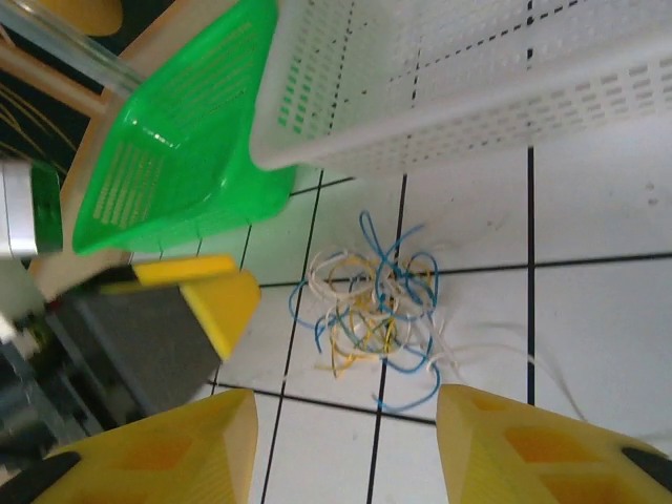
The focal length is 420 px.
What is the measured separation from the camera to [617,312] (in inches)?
8.57

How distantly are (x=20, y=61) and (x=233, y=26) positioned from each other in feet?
1.341

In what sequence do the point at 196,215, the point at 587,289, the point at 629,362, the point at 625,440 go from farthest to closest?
the point at 196,215, the point at 587,289, the point at 629,362, the point at 625,440

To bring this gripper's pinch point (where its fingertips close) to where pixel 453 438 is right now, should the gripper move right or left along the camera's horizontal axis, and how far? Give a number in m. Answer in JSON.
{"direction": "right", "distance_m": 0.021}

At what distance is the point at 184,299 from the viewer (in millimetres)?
156

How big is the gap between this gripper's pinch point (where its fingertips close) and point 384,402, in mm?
208

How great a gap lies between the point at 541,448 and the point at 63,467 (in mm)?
76

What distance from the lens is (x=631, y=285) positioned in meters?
0.218

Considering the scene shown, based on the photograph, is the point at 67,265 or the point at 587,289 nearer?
the point at 587,289

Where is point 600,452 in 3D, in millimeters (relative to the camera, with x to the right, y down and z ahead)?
(40, 29, 62)

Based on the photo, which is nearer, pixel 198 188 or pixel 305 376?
pixel 305 376

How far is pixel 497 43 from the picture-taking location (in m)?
0.328

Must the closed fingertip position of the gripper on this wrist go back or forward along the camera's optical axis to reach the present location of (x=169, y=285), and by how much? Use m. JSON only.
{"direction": "forward", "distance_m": 0.063}

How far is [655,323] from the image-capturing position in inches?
8.11

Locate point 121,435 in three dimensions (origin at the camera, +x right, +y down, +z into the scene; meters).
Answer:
(-0.037, 0.031, 0.070)

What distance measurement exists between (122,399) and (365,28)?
0.379 metres

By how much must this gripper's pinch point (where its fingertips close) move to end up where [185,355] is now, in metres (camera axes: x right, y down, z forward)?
(-0.059, 0.003, 0.064)

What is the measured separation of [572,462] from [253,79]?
0.383m

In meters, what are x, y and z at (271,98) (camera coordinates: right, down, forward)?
(-0.051, -0.125, 0.327)

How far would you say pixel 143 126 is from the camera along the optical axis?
0.636m

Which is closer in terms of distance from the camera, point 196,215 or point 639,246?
point 639,246

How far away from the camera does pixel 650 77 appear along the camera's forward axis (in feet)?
0.608

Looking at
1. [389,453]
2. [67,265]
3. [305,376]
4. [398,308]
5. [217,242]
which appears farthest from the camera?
[67,265]

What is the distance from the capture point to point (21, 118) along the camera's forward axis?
634 mm

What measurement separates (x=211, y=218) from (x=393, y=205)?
0.614 ft

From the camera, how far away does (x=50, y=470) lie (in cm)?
6.0

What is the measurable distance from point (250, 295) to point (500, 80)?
148 millimetres
